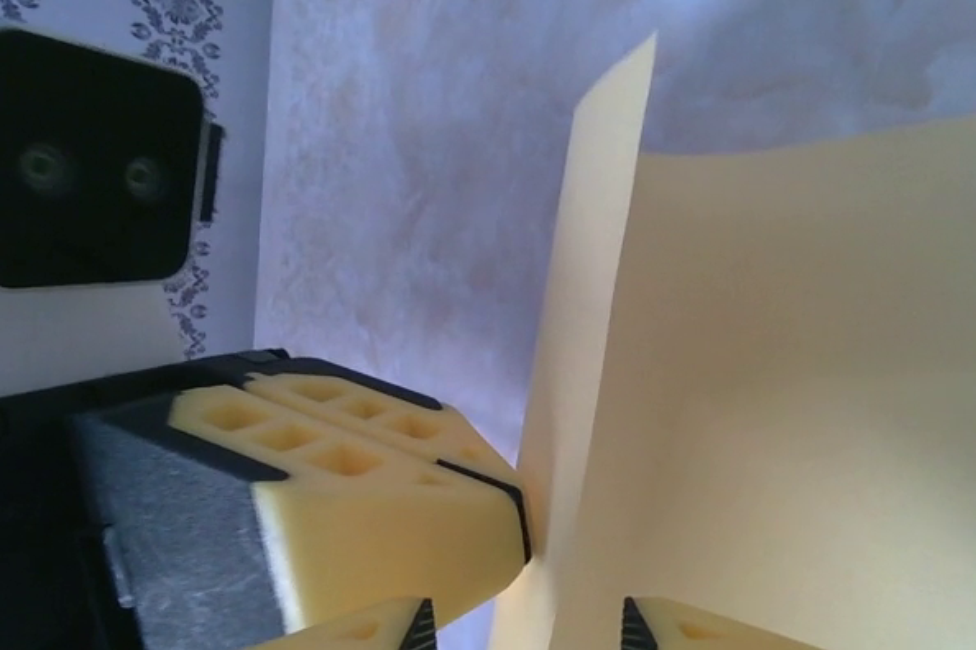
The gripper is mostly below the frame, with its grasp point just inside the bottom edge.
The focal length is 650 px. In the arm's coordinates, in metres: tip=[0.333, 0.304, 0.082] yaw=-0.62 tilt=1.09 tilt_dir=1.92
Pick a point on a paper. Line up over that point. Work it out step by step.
Paper: pixel (786, 435)
Where the gripper would land: (818, 570)
Error right in the picture ≈ -0.006 m
Error up in the picture ≈ 0.028 m
Picture right, in the arm's axes = (cos(yaw), sin(yaw)) = (cos(-0.62), sin(-0.62)) = (0.814, -0.581)
Picture up, in the arm's axes = (-sin(yaw), cos(yaw)) = (0.581, 0.814)
Move = error right × picture right + error up × picture up = -0.006 × (0.814, -0.581) + 0.028 × (0.581, 0.814) = (0.011, 0.026) m
Target = tip + move = (0.333, 0.304) + (0.011, 0.026) = (0.344, 0.330) m
Length of the move = √(0.011² + 0.026²) = 0.028 m
Lined up to begin with (within 0.02 m)? 0.028 ≥ 0.02, so no
